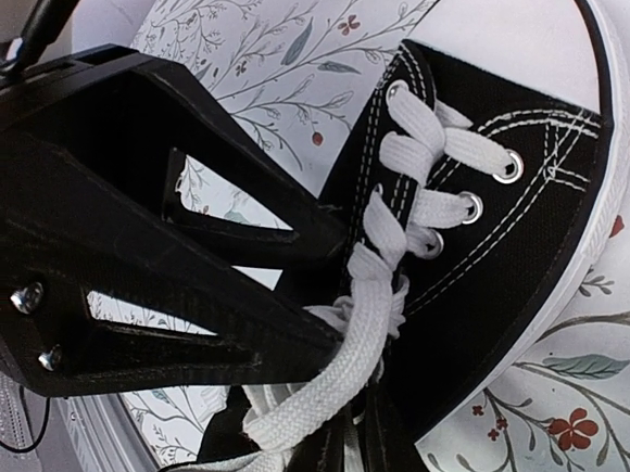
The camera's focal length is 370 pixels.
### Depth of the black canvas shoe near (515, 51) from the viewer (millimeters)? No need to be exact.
91 millimeters

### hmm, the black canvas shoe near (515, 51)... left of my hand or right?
right

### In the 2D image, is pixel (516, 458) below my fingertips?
yes

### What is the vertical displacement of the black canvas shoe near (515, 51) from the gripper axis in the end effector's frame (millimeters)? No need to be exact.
up 90 millimeters

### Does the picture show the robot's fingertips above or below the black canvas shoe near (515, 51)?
below

